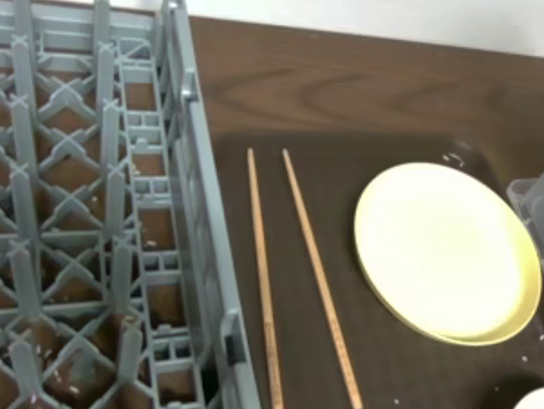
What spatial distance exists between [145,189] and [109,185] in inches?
2.47

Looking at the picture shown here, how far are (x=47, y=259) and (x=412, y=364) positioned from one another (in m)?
0.28

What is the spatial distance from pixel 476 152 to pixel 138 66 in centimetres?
34.3

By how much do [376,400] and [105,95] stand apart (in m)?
0.31

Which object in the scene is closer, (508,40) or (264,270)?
(264,270)

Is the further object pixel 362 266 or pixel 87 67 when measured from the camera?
pixel 87 67

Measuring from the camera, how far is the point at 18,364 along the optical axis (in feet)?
1.07

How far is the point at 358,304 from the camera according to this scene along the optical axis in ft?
1.54

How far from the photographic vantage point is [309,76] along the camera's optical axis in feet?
2.02

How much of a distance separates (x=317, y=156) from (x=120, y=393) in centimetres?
26.8

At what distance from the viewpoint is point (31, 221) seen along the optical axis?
417mm

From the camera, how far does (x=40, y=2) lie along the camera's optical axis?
56.1cm

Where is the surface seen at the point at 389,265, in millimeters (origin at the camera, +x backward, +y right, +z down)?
(-496, 102, 52)

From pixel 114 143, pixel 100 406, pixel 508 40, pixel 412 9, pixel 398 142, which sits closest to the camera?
pixel 100 406

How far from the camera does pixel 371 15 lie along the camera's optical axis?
0.66m

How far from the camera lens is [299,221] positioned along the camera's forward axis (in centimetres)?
50.1

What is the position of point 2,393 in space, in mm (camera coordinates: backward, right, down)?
(-377, -160, 115)

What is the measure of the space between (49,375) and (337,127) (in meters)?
0.34

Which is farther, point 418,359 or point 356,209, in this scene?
point 356,209

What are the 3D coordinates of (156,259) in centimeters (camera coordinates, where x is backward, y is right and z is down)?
(-44.1, -8.1, 4.0)

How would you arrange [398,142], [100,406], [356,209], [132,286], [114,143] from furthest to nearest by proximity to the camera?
1. [398,142]
2. [356,209]
3. [114,143]
4. [132,286]
5. [100,406]

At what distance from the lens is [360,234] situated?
0.49 metres

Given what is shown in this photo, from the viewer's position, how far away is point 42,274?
41.5 centimetres
